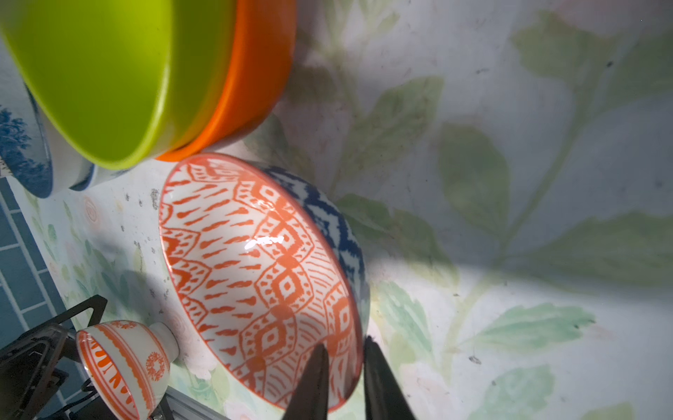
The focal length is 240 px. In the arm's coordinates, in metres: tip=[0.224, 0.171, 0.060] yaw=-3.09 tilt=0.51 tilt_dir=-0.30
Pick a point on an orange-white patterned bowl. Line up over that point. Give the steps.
Orange-white patterned bowl: at (127, 353)
Going straight down, the gripper lands at: (382, 285)
Error right in the image ≈ -0.235 m
Error up in the image ≈ -0.111 m
Image right, in the arm's axes = (cos(yaw), sin(yaw)) = (cos(-3.09), sin(-3.09)) = (-0.999, -0.052)
Image up, in the arm's axes = (-sin(yaw), cos(yaw)) = (0.052, -0.999)
Move = error right × image right + error up × image up = -0.235 × (-0.999, -0.052) + (-0.111) × (0.052, -0.999) = (0.229, 0.123) m
Target = tip + move = (0.224, 0.171) + (0.229, 0.123) = (0.453, 0.294) m
Distance to move = √(0.229² + 0.123²) = 0.260 m
Lined up to begin with (within 0.02 m)? 0.260 ≥ 0.02, so no
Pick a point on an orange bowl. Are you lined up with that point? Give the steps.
Orange bowl: at (260, 64)
Going straight down, the gripper lands at: (382, 285)
Error right in the image ≈ -0.030 m
Error up in the image ≈ 0.098 m
Image right, in the arm's axes = (cos(yaw), sin(yaw)) = (cos(-3.09), sin(-3.09)) = (-0.999, -0.052)
Image up, in the arm's axes = (-sin(yaw), cos(yaw)) = (0.052, -0.999)
Move = error right × image right + error up × image up = -0.030 × (-0.999, -0.052) + 0.098 × (0.052, -0.999) = (0.035, -0.096) m
Target = tip + move = (0.224, 0.171) + (0.035, -0.096) = (0.259, 0.075) m
Distance to move = √(0.035² + (-0.096)²) = 0.102 m
Lined up (within 0.02 m)? 0.102 ≥ 0.02, so no
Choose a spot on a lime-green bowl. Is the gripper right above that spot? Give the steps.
Lime-green bowl: at (96, 50)
Going straight down, the gripper lands at: (382, 285)
Error right in the image ≈ -0.100 m
Error up in the image ≈ 0.107 m
Image right, in the arm's axes = (cos(yaw), sin(yaw)) = (cos(-3.09), sin(-3.09)) = (-0.999, -0.052)
Image up, in the arm's axes = (-sin(yaw), cos(yaw)) = (0.052, -0.999)
Move = error right × image right + error up × image up = -0.100 × (-0.999, -0.052) + 0.107 × (0.052, -0.999) = (0.105, -0.102) m
Target = tip + move = (0.224, 0.171) + (0.105, -0.102) = (0.329, 0.069) m
Distance to move = √(0.105² + (-0.102)²) = 0.146 m
Lined up (within 0.02 m)? 0.146 ≥ 0.02, so no
